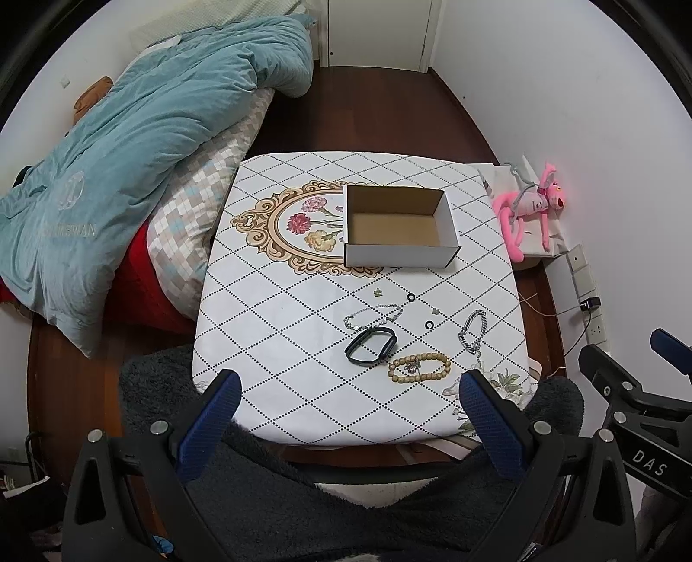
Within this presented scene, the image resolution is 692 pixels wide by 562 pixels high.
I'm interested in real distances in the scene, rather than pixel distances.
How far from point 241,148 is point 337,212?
34.7cm

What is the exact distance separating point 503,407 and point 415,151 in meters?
1.394

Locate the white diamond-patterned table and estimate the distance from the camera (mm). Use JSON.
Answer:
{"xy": [281, 337], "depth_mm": 389}

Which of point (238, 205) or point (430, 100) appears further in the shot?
point (430, 100)

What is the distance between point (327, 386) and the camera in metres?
0.365

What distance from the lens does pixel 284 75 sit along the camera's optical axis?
0.694 m

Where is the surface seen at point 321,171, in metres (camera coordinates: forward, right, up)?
(0.518, -0.058, 0.258)

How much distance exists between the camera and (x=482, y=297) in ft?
1.390

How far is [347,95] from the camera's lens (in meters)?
1.408

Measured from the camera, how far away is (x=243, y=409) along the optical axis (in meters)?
0.346

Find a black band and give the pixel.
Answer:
(371, 343)

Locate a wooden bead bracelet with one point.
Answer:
[418, 368]

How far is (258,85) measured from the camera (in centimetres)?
65.3

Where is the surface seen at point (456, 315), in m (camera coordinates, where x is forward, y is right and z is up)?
(0.410, 0.178, -0.036)

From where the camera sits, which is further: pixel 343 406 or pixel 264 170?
pixel 264 170

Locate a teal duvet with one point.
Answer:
(129, 151)

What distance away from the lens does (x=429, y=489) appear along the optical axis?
0.299 m

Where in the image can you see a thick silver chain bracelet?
(472,330)

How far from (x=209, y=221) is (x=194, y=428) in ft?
1.692

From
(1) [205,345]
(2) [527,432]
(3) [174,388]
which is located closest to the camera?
(2) [527,432]

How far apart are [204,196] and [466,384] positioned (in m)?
0.567

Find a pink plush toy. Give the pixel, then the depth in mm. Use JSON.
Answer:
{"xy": [532, 202], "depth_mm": 750}

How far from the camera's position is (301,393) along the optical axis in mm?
360
